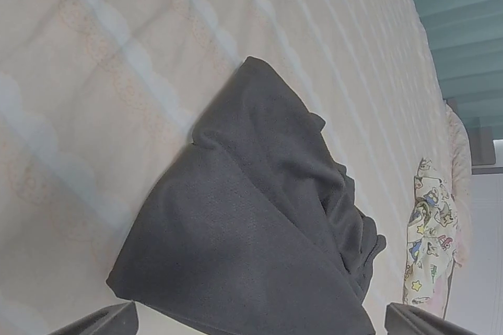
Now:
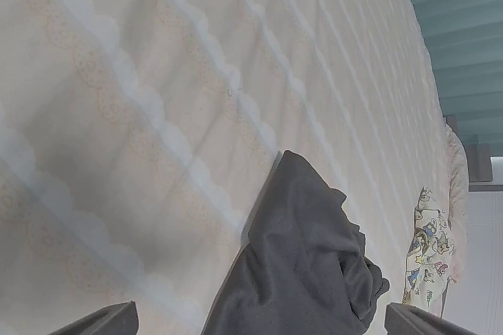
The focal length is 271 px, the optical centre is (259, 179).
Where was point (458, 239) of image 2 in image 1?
[462, 218]
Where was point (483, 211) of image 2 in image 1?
[487, 194]
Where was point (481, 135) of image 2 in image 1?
[483, 117]
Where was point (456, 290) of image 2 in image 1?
[461, 277]
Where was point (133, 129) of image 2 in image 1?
[67, 3]
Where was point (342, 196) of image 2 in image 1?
[320, 121]
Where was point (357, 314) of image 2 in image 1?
[347, 267]
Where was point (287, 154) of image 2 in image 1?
[249, 60]
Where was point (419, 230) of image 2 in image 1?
[419, 200]
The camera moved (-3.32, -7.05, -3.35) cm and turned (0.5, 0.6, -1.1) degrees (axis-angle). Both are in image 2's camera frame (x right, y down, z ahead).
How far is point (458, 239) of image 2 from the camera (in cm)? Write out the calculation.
In image 1: (462, 218)
Lens distortion: too large to triangulate
Depth ≈ 101.1 cm
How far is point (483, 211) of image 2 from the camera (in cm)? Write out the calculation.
In image 1: (487, 194)
Lens distortion: too large to triangulate
Depth ≈ 132.1 cm
